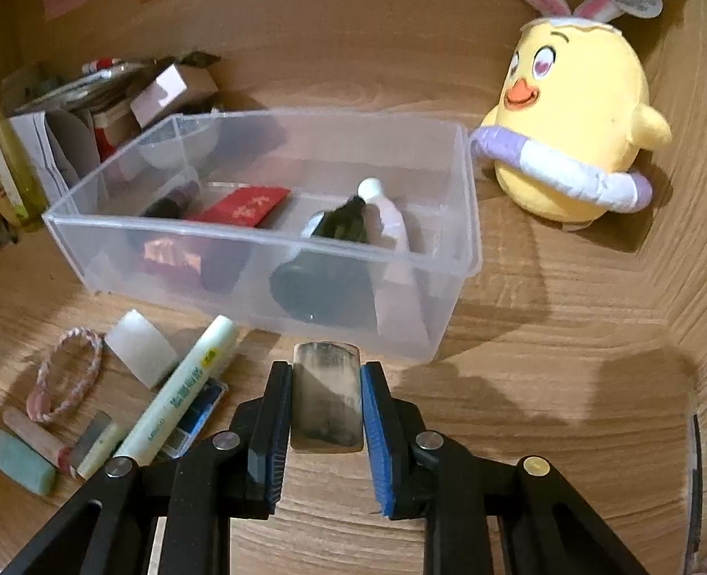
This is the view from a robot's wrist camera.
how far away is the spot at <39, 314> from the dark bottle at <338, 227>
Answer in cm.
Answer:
Estimated: 25.6 cm.
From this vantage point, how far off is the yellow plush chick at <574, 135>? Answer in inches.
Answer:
The camera is 7.4 in from the yellow plush chick at <574, 135>.
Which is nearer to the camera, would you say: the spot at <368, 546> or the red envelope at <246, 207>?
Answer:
The spot at <368, 546>, by the look of it.
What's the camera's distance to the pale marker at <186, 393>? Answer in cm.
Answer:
The pale marker at <186, 393> sits about 15.0 cm away.
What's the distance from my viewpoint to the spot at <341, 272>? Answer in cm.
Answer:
I'd estimate 14.5 cm.
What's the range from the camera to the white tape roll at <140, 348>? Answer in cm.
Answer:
It's roughly 15.2 cm from the lens.
